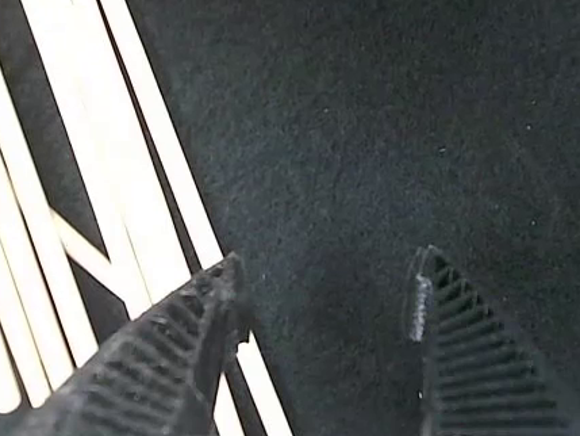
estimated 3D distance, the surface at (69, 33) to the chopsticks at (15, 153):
33 mm.
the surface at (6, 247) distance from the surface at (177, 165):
45 mm.
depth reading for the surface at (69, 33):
154 mm.
